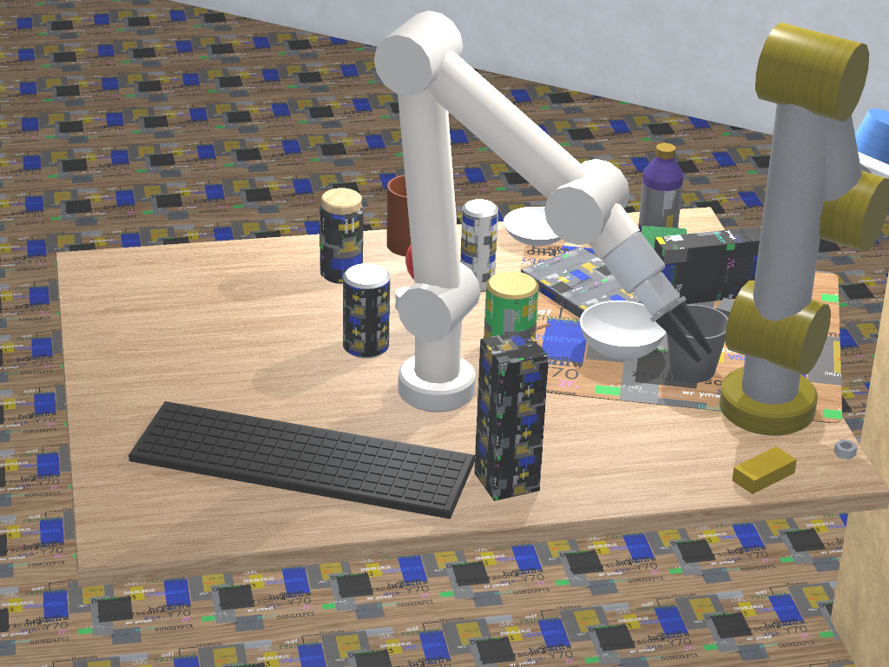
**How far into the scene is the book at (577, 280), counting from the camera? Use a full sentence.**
Seen from the camera, the book at (577, 280) lies at a depth of 3.07 m.

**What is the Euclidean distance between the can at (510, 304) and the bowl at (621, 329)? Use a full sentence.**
The distance separating the can at (510, 304) and the bowl at (621, 329) is roughly 0.21 m.

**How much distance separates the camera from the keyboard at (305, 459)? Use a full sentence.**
The keyboard at (305, 459) is at a depth of 2.67 m.

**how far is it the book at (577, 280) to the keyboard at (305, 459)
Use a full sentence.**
The segment joining the book at (577, 280) and the keyboard at (305, 459) has a length of 0.61 m.

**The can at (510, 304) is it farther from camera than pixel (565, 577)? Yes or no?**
No

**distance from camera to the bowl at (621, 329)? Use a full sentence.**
From the lens, the bowl at (621, 329) is about 2.98 m away.

